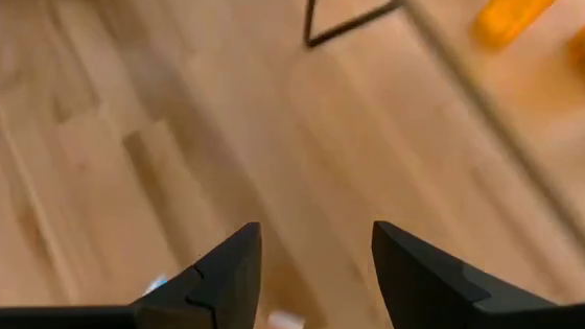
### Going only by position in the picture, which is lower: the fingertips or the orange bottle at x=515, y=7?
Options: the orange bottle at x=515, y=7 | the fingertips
the fingertips

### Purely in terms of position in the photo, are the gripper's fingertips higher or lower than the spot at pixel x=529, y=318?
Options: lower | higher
higher

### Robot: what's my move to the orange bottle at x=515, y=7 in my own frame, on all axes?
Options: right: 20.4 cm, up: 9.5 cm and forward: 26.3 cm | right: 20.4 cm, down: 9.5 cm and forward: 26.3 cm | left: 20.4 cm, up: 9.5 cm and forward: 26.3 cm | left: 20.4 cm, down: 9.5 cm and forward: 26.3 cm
right: 20.4 cm, up: 9.5 cm and forward: 26.3 cm

